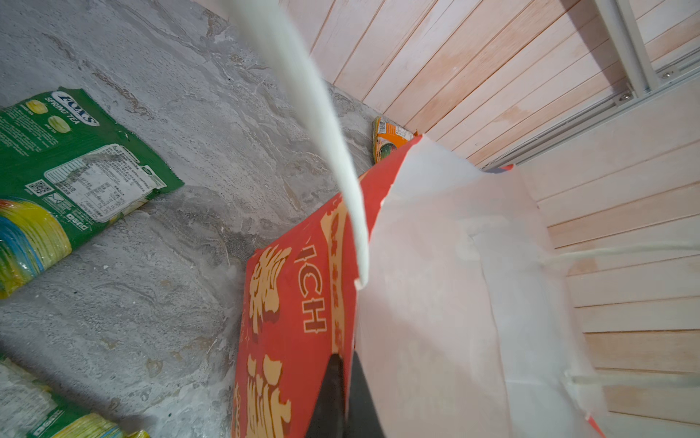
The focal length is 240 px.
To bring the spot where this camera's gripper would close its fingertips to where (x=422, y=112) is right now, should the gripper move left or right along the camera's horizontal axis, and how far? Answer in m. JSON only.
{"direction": "right", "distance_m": 0.194}

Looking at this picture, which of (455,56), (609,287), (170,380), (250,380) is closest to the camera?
(250,380)

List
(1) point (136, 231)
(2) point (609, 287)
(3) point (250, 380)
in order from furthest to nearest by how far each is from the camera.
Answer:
1. (2) point (609, 287)
2. (1) point (136, 231)
3. (3) point (250, 380)

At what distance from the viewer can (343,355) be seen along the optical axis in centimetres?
8.6

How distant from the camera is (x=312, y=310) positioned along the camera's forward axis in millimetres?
111

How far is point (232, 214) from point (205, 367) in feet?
0.547

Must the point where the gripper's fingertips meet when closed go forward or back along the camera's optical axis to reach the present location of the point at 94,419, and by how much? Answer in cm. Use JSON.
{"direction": "forward", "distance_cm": 9.9}

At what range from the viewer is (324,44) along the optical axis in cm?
46.3

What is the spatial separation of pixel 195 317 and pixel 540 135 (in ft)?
2.853

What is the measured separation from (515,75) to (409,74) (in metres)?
0.231

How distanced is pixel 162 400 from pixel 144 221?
17.1cm

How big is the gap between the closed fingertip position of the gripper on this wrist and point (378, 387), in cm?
13.1

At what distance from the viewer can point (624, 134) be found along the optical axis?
1.819 feet

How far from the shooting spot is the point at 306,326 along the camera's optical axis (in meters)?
0.113

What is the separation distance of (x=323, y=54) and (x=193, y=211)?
1.230ft

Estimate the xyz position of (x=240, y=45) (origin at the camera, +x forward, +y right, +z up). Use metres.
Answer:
(0.422, -0.179, 0.291)

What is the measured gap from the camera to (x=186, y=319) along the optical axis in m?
0.261

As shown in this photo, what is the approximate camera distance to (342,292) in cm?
9.3

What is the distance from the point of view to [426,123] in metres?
0.633

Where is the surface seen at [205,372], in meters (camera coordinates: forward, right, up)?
(0.255, -0.145, -0.143)

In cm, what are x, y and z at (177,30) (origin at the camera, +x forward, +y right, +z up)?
(36.5, -24.7, 27.3)

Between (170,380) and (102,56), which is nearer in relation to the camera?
(170,380)

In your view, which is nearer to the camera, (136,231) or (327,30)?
(136,231)

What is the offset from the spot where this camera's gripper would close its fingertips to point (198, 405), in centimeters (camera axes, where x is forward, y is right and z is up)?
(15.0, -14.4, -11.7)

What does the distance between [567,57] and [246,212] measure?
2.233 feet

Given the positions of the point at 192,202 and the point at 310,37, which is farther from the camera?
the point at 310,37

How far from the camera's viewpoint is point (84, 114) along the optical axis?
0.839ft
